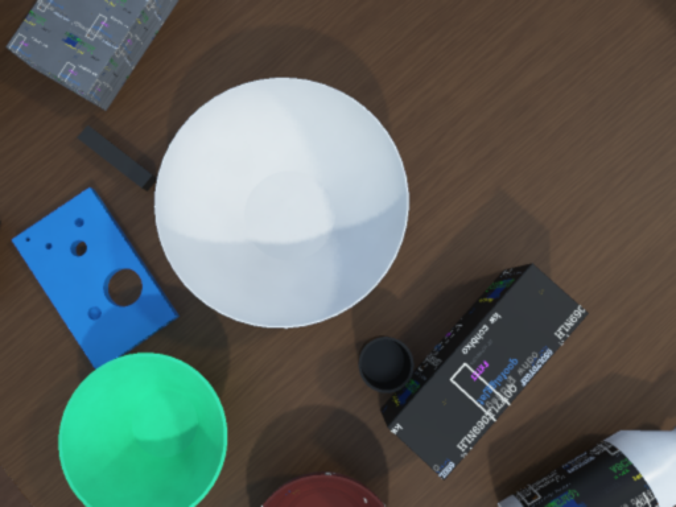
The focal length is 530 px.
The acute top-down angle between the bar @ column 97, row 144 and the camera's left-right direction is 38°.
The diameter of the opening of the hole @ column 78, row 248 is 1.6 cm.
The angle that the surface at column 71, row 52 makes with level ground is 0°.
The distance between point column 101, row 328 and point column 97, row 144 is 17.7 cm.
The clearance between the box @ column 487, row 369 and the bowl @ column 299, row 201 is 8.4 cm.
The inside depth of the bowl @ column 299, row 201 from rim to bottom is 7.4 cm.
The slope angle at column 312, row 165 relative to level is 29°.
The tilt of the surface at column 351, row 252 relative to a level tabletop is 35°.
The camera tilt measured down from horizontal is 84°.
